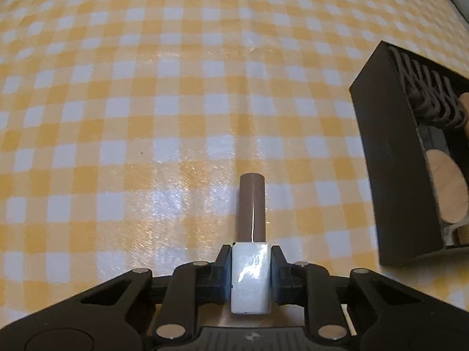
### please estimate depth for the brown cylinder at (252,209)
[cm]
Roughly 15.1 cm

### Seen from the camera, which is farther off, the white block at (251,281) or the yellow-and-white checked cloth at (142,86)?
The yellow-and-white checked cloth

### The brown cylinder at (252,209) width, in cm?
Roughly 1.6 cm

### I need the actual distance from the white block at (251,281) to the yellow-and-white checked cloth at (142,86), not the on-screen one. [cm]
Roughly 16.5 cm

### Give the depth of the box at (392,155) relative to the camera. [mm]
Roughly 185 mm

